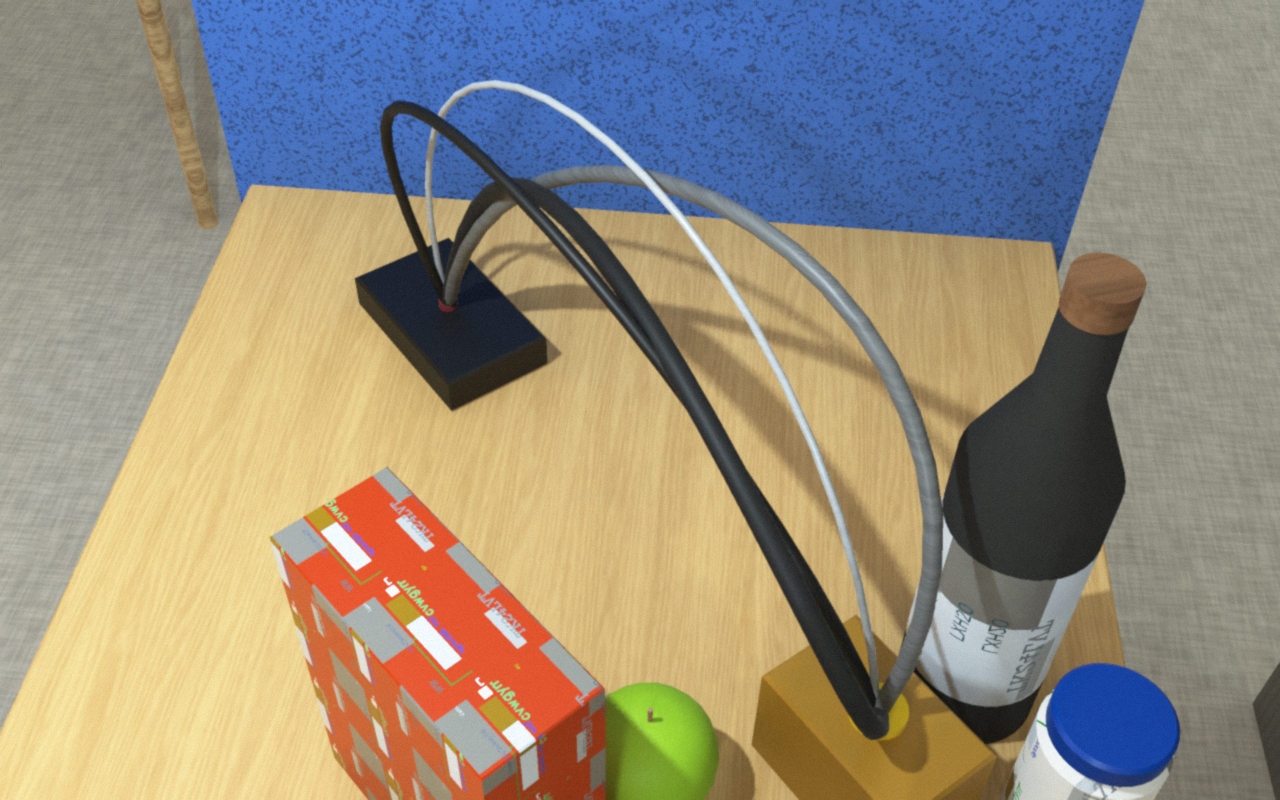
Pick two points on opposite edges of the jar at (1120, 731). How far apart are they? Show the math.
Physical size ≈ 6.5 cm
Edge pixels: (1029, 731), (1179, 731)
Size in pixels = 1179 - 1029 = 150 px
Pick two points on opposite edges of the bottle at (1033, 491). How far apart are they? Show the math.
Physical size ≈ 7.3 cm
Edge pixels: (954, 458), (1110, 525)
Size in pixels = √((1110 - 954)² + (525 - 458)²) = 170 px
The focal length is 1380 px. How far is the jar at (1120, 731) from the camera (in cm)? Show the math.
Distance = focal length × physical size / size in pixels = 1380 × 6.5 / 150 = 59.8 cm
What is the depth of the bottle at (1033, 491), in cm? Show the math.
Distance = focal length × physical size / size in pixels = 1380 × 7.3 / 170 = 59.3 cm
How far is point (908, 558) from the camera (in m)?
0.822
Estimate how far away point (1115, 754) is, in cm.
60.8
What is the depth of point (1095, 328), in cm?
54.4
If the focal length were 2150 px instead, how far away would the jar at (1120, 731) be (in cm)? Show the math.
Distance = focal length × physical size / size in pixels = 2150 × 6.5 / 150 = 93.2 cm
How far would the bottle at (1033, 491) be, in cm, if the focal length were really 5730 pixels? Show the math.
Distance = focal length × physical size / size in pixels = 5730 × 7.3 / 170 = 246.1 cm
